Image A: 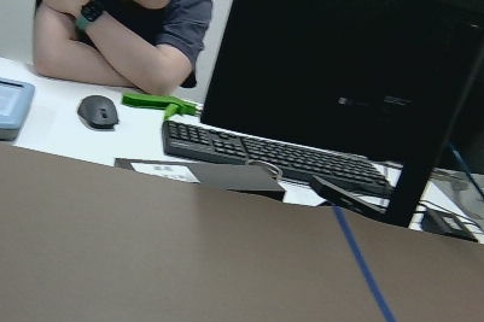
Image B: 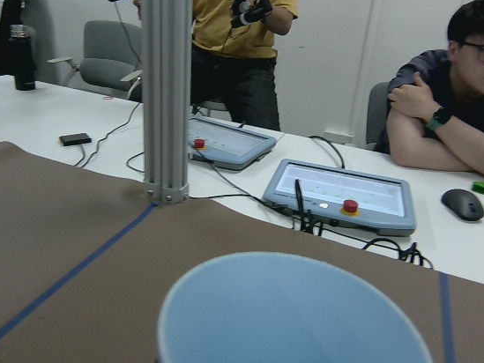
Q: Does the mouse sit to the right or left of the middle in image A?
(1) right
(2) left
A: 2
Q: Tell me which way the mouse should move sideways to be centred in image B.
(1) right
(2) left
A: 2
